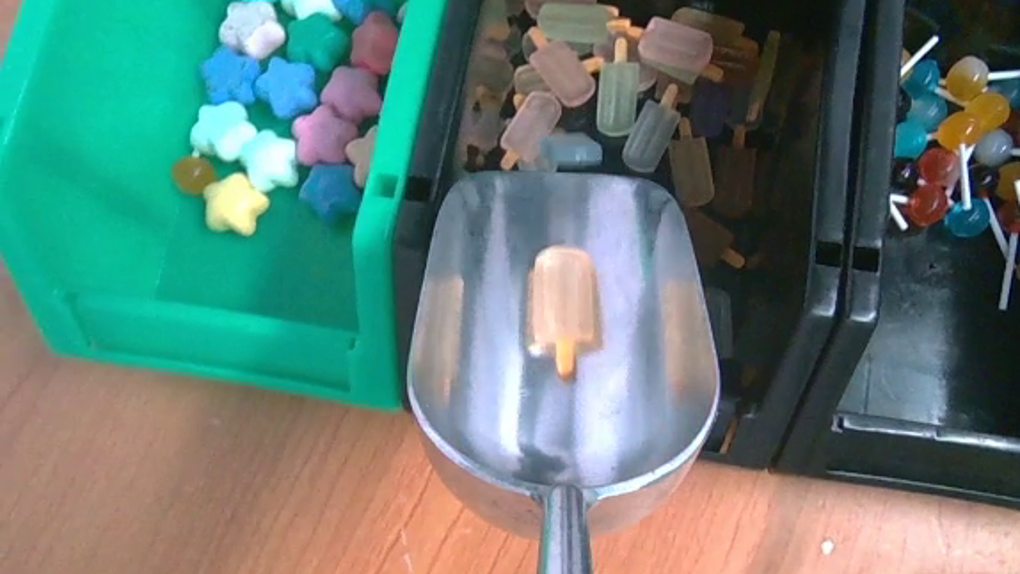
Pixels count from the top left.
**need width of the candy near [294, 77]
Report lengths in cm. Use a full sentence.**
The true width of the candy near [294, 77] is 2.3 cm.

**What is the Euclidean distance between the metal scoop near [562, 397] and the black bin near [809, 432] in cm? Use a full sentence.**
The actual distance between the metal scoop near [562, 397] and the black bin near [809, 432] is close to 10.2 cm.

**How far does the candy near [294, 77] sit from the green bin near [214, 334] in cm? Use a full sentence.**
The straight-line distance between the green bin near [214, 334] and the candy near [294, 77] is 11.1 cm.

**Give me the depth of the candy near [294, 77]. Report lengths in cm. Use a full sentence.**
In camera coordinates, the candy near [294, 77] has a depth of 26.6 cm.

